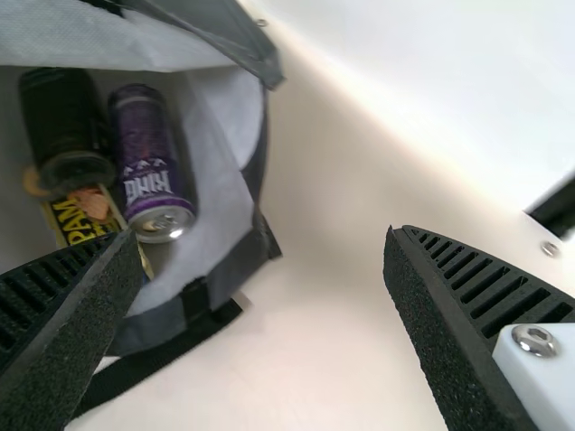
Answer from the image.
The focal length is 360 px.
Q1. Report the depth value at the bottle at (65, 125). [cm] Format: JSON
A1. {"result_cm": 30.6}

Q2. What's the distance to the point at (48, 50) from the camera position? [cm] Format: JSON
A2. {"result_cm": 16.4}

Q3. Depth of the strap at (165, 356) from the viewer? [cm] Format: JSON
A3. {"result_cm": 27.7}

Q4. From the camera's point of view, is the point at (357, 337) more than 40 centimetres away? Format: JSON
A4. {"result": false}

